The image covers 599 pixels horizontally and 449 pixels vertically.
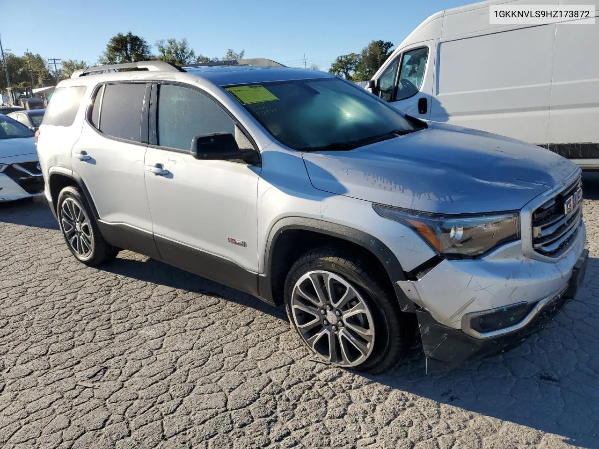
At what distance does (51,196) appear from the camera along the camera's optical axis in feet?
16.7

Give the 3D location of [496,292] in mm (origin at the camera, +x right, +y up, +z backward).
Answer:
(978, -336, -2424)

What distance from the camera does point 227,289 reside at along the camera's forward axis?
4355 millimetres

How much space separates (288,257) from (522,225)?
1.42 meters

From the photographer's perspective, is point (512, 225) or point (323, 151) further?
point (323, 151)

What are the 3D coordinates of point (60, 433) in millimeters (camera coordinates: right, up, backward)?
(-1318, -1151, -2686)

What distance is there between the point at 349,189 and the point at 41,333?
8.92 feet

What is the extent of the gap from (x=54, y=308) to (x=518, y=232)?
145 inches

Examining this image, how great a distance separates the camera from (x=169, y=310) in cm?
401

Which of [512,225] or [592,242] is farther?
[592,242]

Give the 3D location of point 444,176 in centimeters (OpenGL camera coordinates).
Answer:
(77, 25, -259)

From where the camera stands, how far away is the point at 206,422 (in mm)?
2697

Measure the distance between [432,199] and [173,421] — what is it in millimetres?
1861

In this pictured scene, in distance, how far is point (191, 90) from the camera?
3566mm

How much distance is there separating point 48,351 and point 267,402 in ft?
5.81

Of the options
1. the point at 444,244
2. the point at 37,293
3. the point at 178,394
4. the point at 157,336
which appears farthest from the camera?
the point at 37,293

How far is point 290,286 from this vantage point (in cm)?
312

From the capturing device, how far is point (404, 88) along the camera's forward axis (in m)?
7.56

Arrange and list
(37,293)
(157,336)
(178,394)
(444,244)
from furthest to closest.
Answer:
(37,293) → (157,336) → (178,394) → (444,244)

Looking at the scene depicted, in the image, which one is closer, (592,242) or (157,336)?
(157,336)

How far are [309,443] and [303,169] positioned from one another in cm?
151

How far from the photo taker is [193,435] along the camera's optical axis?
261cm

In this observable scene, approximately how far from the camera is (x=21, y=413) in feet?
9.39
